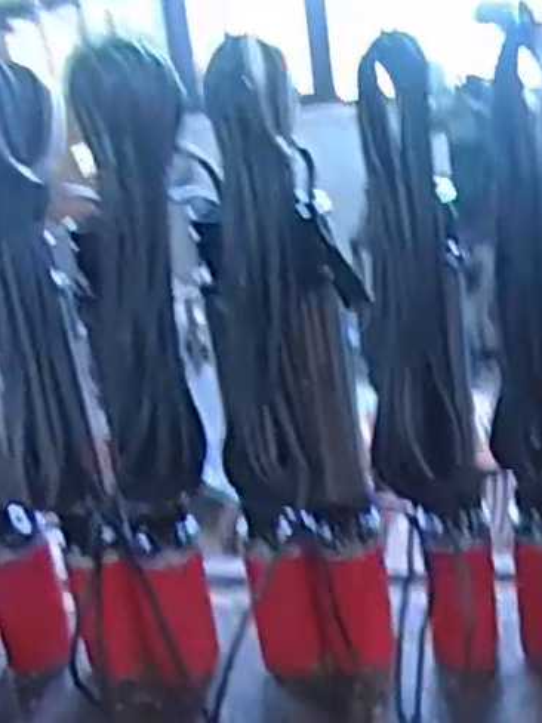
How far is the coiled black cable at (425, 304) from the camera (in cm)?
75.1
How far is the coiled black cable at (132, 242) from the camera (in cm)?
78.2
